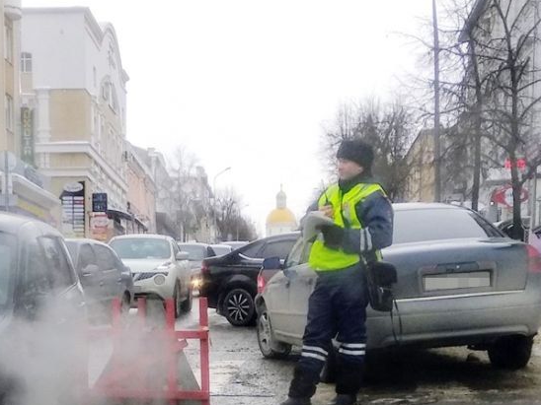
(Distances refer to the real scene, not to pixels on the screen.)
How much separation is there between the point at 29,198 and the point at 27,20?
25.3 metres

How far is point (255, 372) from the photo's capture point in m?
9.40

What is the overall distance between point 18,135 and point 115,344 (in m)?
40.6

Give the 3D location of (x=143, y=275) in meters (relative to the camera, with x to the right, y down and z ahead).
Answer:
(-2.33, 1.34, 16.64)

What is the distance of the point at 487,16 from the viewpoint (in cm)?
2290

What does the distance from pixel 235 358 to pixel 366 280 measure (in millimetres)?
4480

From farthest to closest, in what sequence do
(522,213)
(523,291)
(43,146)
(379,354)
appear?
(43,146) > (522,213) > (379,354) > (523,291)

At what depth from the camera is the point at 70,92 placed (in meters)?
63.7

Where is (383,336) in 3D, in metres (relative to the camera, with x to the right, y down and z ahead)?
(0.90, 1.08, 7.40)

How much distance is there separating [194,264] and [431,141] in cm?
998

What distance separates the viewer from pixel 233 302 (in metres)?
15.5

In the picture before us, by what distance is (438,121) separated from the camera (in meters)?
24.0

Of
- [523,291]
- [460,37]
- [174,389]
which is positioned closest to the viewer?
[174,389]

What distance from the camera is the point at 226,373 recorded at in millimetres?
9333

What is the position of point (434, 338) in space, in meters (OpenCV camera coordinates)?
(1.32, 1.11, 7.52)

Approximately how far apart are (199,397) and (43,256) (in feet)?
6.01

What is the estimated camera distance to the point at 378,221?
6.52m

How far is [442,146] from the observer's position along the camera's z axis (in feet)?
83.4

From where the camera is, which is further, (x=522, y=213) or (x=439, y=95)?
(x=522, y=213)

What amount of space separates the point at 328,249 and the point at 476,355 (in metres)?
3.94

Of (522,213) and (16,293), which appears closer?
(16,293)

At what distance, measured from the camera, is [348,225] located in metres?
6.56
